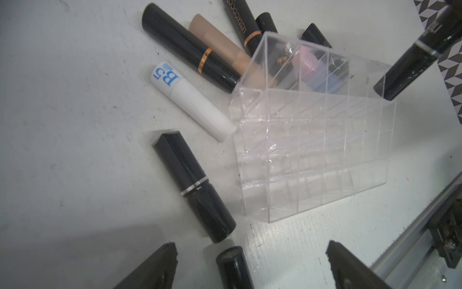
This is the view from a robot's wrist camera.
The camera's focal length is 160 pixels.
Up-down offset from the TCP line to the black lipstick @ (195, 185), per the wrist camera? up: 18mm
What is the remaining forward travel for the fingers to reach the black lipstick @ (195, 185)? 31mm
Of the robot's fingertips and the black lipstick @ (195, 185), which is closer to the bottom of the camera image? the robot's fingertips
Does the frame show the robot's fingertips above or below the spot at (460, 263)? above
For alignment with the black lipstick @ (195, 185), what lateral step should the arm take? left: 36mm
